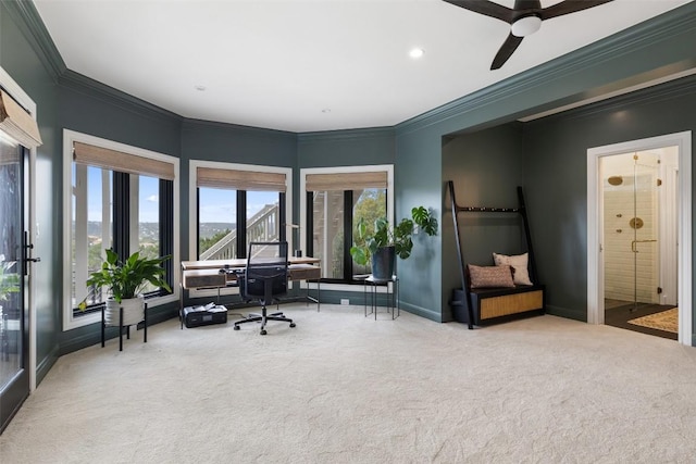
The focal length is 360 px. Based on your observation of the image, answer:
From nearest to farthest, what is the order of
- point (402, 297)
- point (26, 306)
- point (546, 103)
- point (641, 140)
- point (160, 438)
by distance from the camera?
point (160, 438)
point (26, 306)
point (546, 103)
point (641, 140)
point (402, 297)

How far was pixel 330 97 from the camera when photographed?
156 inches

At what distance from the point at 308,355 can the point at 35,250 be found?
7.38ft

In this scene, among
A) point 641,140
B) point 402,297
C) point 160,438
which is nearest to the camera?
point 160,438

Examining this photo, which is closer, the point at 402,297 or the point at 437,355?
the point at 437,355

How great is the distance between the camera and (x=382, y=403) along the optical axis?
238cm

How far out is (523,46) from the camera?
284 cm

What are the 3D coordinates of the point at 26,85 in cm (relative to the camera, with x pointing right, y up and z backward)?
(-220, 101, -250)

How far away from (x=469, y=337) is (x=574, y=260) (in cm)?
186

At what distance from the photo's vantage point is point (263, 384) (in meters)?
2.69

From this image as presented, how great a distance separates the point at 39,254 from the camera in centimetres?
278

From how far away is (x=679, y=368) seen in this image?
292 cm

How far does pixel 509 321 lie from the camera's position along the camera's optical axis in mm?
4422

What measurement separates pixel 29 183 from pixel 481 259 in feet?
15.1

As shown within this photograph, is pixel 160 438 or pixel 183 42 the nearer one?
pixel 160 438

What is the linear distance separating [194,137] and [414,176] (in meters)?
2.97

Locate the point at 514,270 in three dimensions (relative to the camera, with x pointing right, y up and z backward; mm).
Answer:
(2167, -494, -4730)

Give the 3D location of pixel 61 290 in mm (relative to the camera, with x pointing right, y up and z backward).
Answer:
(-2574, -528, -3273)

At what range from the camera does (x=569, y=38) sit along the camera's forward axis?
2.71m

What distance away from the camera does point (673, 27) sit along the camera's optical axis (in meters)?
2.40

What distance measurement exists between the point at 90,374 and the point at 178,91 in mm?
2766

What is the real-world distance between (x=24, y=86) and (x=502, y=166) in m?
4.96

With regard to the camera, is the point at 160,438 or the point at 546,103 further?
the point at 546,103
